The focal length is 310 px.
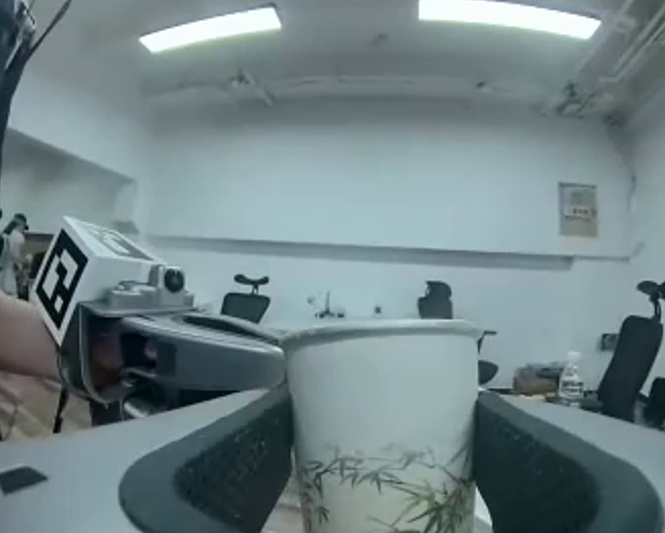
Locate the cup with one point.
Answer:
[383, 468]

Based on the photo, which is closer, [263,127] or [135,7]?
[135,7]

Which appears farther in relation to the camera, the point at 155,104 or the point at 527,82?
the point at 155,104

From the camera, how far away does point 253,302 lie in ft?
9.207

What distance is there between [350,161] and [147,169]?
104.73 inches

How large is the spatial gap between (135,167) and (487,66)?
4130 millimetres

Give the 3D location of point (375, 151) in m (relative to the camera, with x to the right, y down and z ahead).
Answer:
(0.424, -1.192, 3.022)

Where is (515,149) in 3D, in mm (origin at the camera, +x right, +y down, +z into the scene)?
(1860, -1205, 2668)

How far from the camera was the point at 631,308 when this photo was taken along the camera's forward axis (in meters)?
2.261

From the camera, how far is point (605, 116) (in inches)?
93.21

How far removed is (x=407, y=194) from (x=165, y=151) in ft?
10.224

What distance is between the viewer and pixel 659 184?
184.3cm

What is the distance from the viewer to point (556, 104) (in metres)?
2.435

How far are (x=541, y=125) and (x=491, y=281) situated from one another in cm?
180.0

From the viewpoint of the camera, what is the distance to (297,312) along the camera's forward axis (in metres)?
3.227

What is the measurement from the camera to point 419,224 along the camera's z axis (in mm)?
2899

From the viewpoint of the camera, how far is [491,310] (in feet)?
8.974
